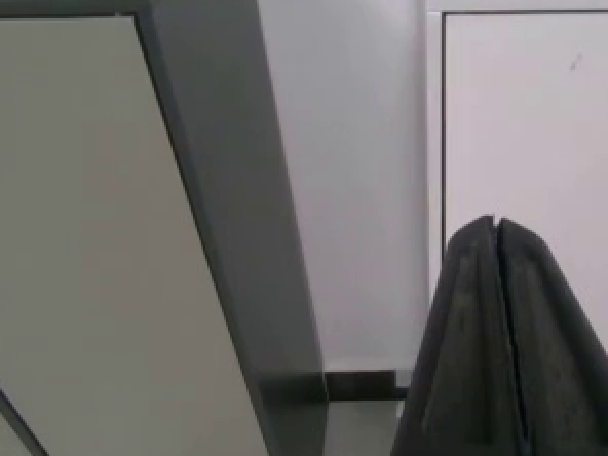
Find the distance between the surface at (54, 109) and the camera. Use cm. Answer: 50.6
Find the distance between the surface at (95, 192) and the camera. Use cm. Answer: 54.7
Find the distance between the surface at (146, 270) and the camera. Use cm. Answer: 59.4
Find the distance between the surface at (298, 424) and the camera. Use cm. Answer: 86.9
Find the distance between the surface at (446, 64) and the camera. Use cm. Answer: 43.9
Find the distance between the surface at (337, 9) and the camera. Use cm. Answer: 72.0
Let me know the depth of the surface at (442, 116). Use cm. Answer: 46.3
